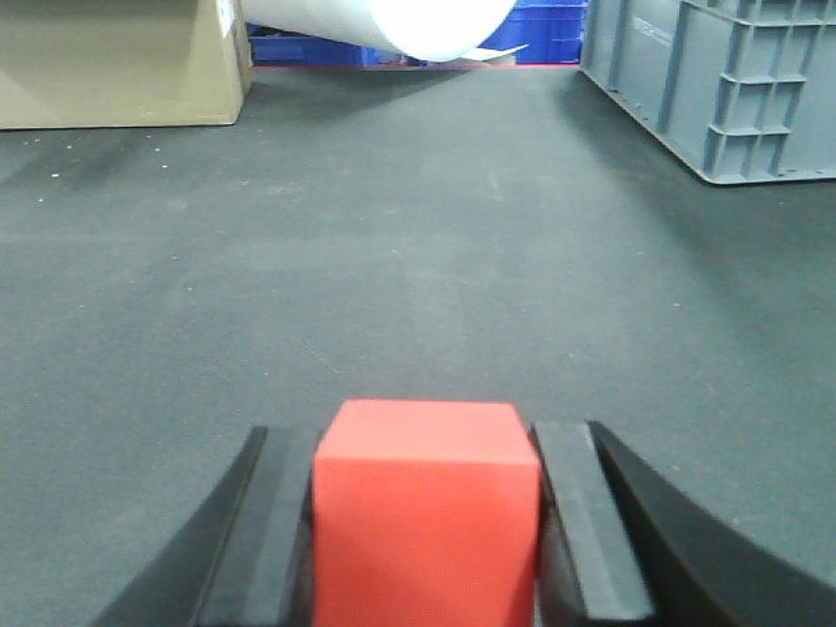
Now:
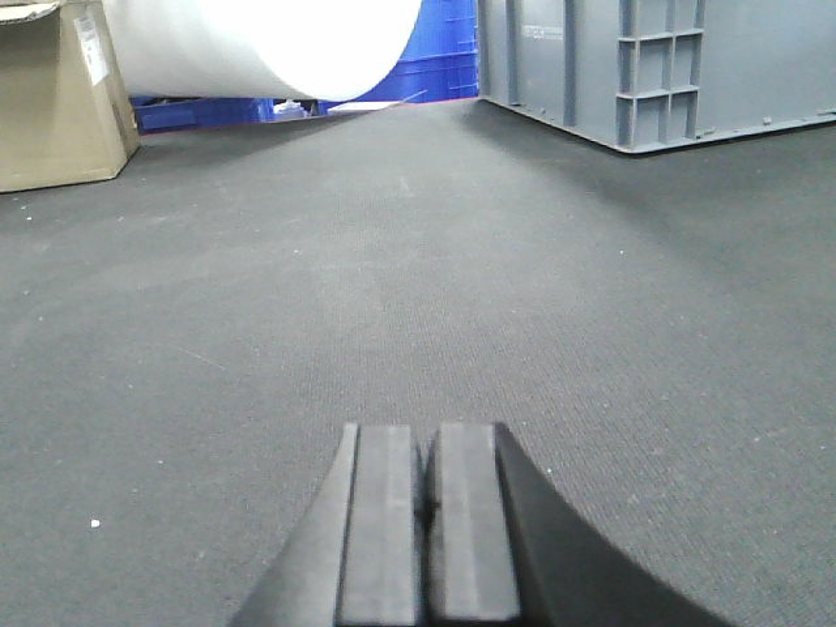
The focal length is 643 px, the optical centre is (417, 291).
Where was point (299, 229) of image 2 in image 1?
[398, 223]
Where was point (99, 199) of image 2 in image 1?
[223, 151]
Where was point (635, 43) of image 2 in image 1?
[735, 84]
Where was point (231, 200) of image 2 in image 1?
[339, 175]
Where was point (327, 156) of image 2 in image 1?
[425, 128]
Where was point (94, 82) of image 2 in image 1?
[224, 35]
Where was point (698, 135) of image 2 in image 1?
[781, 172]
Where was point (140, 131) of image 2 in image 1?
[253, 63]
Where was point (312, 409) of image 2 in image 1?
hidden
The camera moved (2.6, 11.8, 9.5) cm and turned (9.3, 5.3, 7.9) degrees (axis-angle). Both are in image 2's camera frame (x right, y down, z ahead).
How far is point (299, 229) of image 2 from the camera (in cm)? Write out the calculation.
Same point in image 1: (398, 223)
Lens distortion: small
With the camera's turn undone = (398, 223) rotated by (-9.3, -5.3, -7.9) degrees = (336, 335)
Shift in y = 335 - 229 = 106 px
Pixels from centre = 335 - 291 = 44 px
Depth = (focal length · move down - pixels from centre · move ahead) / shift = (643 · 11.8 - 44 · 9.5) / 106 = (7587.4 - 418) / 106 = 7169.4 / 106 = 67.6 cm
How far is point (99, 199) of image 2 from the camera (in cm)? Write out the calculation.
Same point in image 1: (223, 151)
Lens distortion: small
With the camera's turn undone = (223, 151) rotated by (-9.3, -5.3, -7.9) degrees = (150, 287)
Shift in y = 287 - 199 = 88 px
Pixels from centre = 287 - 291 = -4 px
Depth = (focal length · move down - pixels from centre · move ahead) / shift = (643 · 11.8 - (-4) · 9.5) / 88 = (7587.4 - (-38)) / 88 = 7625.4 / 88 = 86.7 cm
